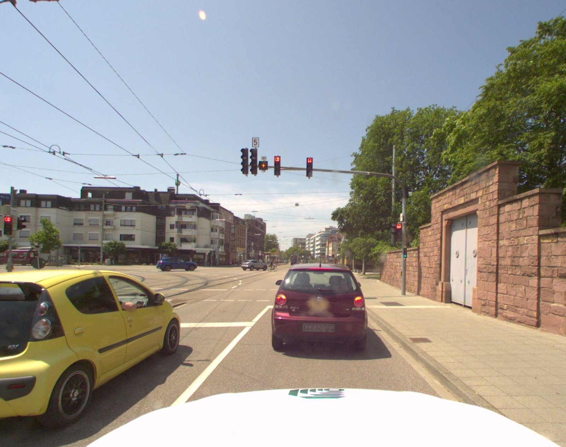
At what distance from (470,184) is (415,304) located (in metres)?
4.14

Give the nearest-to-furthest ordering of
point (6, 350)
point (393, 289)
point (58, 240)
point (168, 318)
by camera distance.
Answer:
point (6, 350), point (168, 318), point (393, 289), point (58, 240)

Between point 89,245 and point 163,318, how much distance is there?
6988cm

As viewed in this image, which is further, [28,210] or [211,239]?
[211,239]

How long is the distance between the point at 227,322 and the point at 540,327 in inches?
267

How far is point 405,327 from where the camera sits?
6786mm

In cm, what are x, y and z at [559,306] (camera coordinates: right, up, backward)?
(515, -151, -581)

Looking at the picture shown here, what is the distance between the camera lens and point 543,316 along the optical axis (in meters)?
6.24

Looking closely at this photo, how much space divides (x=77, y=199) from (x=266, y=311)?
7185 centimetres

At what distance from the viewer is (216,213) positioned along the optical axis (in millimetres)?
78852

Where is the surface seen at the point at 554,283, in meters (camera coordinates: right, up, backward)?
(5.19, -1.13, -6.02)

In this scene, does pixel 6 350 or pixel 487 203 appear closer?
pixel 6 350

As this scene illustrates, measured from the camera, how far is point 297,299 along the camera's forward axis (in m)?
5.42

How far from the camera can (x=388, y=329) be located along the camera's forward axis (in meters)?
6.92

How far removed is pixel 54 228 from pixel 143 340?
6286 cm

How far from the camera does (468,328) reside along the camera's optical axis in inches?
256

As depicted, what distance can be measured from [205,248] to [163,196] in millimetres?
13942

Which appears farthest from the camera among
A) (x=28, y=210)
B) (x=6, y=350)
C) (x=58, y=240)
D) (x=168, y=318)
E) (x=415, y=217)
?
(x=28, y=210)

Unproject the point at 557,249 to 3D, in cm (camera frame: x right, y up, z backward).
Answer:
(518, -47, -601)

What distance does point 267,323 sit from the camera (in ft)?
26.4

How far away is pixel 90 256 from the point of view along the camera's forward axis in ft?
226

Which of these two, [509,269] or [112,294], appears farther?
[509,269]

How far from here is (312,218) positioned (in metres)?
58.9
